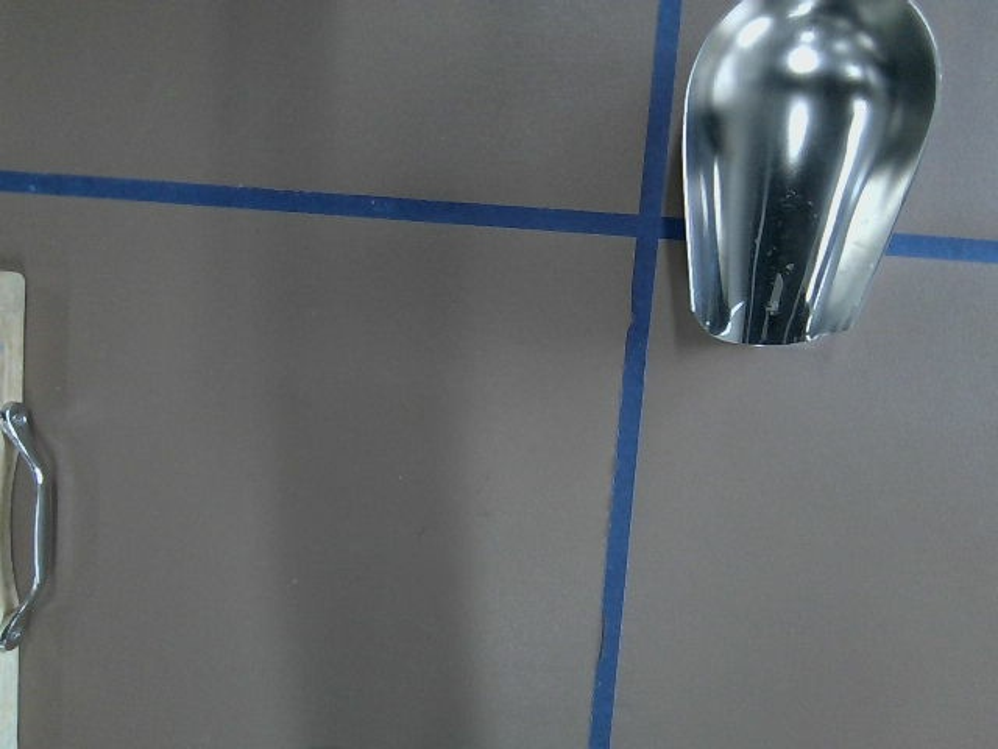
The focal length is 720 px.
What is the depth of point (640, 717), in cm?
34.4
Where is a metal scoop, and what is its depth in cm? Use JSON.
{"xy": [813, 92], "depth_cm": 29.1}
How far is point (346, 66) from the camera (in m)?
0.328
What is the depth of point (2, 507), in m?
0.343
